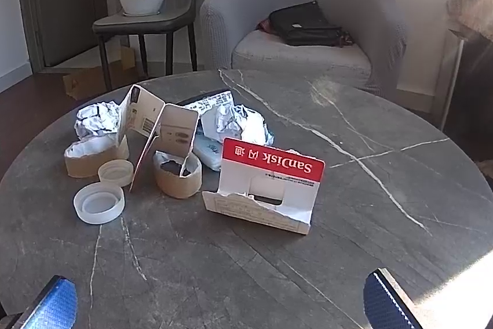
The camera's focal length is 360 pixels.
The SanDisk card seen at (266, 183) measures 5 cm across.
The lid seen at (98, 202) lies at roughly 27 cm from the camera.
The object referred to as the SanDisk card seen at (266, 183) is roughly 7 cm long.
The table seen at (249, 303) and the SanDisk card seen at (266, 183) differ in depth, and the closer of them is the table.
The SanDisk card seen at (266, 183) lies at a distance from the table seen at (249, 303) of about 10 cm.
